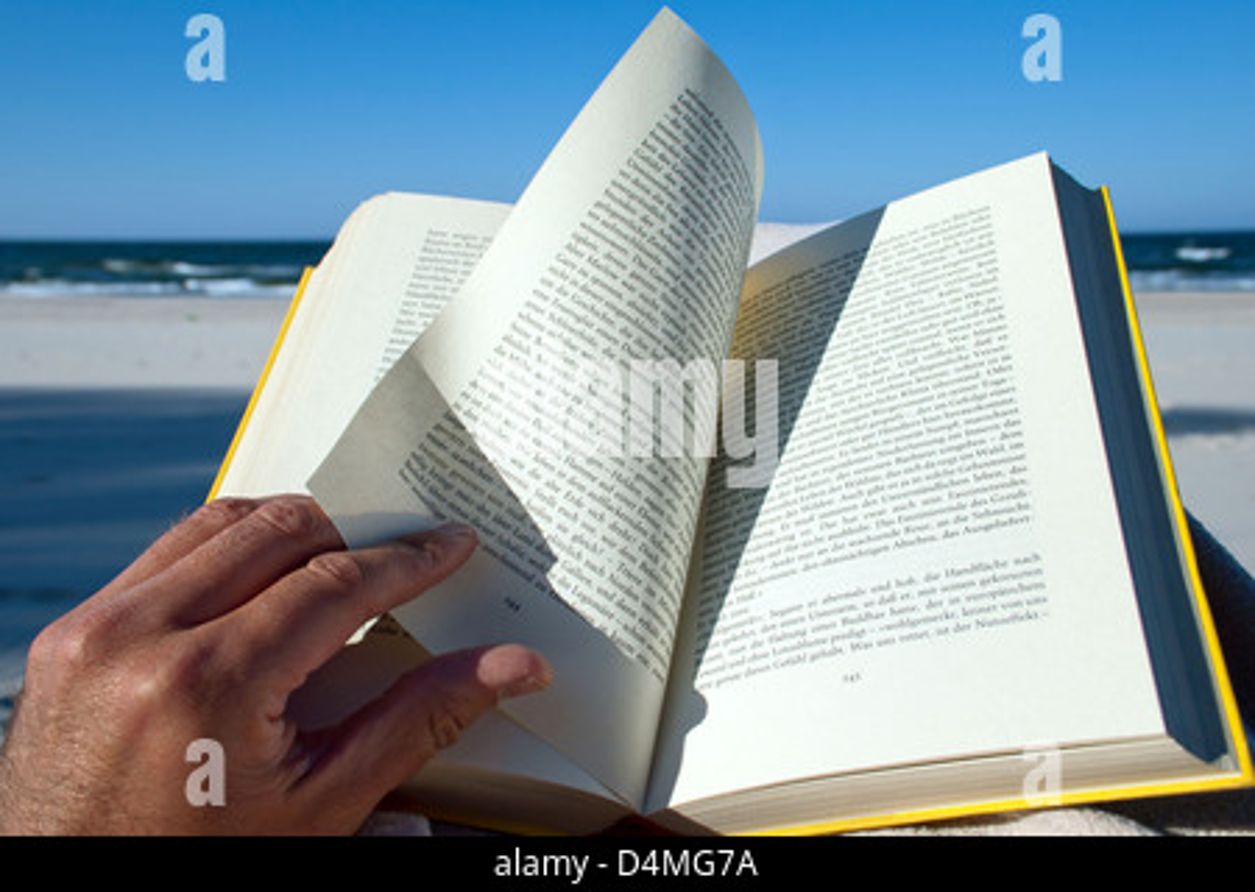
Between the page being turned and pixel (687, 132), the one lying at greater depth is pixel (687, 132).
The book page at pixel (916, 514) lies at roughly 43.5 cm from the camera.
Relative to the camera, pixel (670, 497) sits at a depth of 44.8 cm.
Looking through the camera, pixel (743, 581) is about 45.0 cm away.
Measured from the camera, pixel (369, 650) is 42.8 cm away.
